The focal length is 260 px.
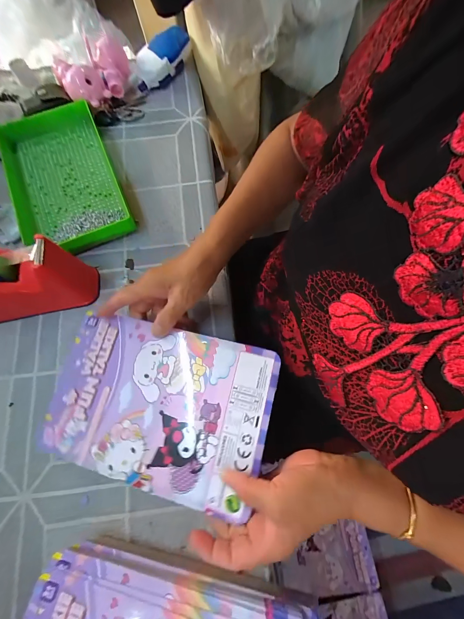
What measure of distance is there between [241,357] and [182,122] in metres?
0.43

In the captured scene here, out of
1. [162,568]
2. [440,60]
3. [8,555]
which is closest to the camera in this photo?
[440,60]

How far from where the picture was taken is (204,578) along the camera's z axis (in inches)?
10.10

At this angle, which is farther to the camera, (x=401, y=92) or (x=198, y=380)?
(x=198, y=380)

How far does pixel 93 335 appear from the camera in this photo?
0.33 metres

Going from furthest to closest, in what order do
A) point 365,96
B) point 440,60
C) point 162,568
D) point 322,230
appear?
point 162,568, point 322,230, point 365,96, point 440,60

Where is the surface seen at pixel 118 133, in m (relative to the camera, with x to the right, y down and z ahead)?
(-0.201, -0.313, 0.464)

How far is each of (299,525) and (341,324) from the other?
171 mm

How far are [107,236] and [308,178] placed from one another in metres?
0.28

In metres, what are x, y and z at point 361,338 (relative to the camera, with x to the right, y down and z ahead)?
(0.099, 0.022, 0.199)

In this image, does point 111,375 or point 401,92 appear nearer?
point 401,92

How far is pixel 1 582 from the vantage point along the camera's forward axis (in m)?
0.28

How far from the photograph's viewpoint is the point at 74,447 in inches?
11.51

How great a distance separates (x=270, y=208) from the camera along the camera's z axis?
359 mm

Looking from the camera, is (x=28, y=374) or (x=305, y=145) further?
(x=28, y=374)

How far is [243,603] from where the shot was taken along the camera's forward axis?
24.4 centimetres

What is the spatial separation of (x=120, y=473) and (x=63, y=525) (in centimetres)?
9.4

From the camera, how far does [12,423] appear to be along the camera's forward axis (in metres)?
0.32

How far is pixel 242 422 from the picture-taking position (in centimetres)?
27.4

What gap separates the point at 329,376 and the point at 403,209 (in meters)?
0.14

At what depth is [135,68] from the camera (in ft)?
1.67

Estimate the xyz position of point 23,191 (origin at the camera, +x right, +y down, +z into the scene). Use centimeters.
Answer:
(-32.3, -18.4, 40.5)

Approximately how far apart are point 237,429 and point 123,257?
0.950ft
